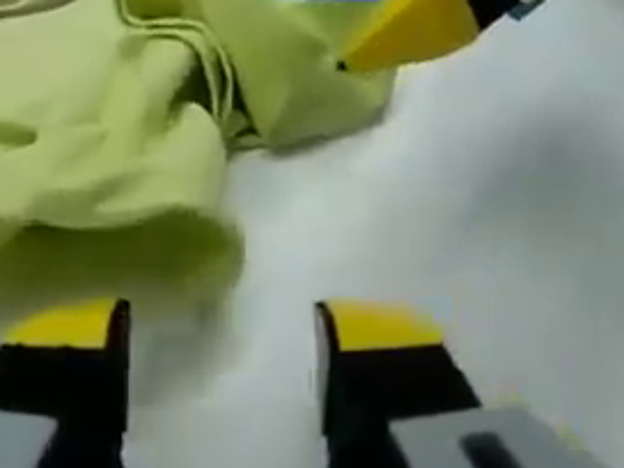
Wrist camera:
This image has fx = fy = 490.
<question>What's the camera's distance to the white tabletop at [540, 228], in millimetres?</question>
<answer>Looks like 213 millimetres.</answer>
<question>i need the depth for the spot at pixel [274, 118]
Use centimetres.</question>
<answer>The spot at pixel [274, 118] sits about 20.3 centimetres away.</answer>
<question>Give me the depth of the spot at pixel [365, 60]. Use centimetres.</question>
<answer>The camera is 14.8 centimetres from the spot at pixel [365, 60].</answer>
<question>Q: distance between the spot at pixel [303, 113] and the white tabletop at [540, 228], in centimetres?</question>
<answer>The distance is about 12.5 centimetres.</answer>
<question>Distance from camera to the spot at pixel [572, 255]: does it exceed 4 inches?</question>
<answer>Yes</answer>
